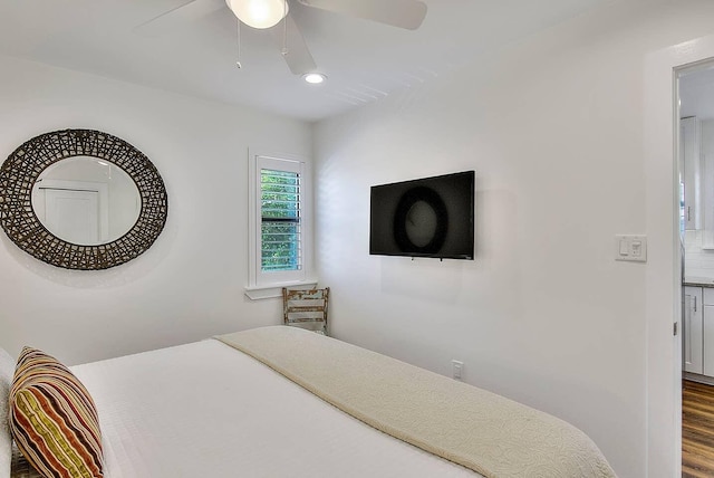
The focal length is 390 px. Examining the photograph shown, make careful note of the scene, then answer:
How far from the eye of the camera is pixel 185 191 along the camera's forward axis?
9.90 feet

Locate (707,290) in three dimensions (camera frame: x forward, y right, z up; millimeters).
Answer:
(3254, 2909, -430)

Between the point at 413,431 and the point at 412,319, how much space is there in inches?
61.4

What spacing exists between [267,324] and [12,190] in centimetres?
198

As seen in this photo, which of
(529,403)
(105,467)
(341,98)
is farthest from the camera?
(341,98)

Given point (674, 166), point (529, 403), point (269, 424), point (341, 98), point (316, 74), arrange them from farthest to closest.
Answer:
point (341, 98)
point (316, 74)
point (529, 403)
point (674, 166)
point (269, 424)

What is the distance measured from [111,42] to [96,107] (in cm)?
62

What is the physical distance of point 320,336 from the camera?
2.43 metres

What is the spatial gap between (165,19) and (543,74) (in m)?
1.85

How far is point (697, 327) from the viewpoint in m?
3.31

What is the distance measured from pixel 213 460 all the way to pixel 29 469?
49cm

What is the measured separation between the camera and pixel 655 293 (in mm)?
1729

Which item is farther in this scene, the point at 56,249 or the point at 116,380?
the point at 56,249

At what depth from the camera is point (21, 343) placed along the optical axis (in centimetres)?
239

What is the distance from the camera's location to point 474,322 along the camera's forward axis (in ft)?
8.06

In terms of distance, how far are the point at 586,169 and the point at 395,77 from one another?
4.50ft

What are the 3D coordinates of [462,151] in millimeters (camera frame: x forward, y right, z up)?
(2520, 677, 562)

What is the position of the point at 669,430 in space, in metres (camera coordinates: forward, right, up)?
(1.69, 1.35, -0.82)

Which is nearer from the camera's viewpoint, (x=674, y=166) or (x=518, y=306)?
(x=674, y=166)

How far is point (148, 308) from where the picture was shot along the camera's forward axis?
2.83 meters

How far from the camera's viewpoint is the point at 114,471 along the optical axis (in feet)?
3.69

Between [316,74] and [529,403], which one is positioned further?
[316,74]

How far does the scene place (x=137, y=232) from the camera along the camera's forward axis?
2.76m
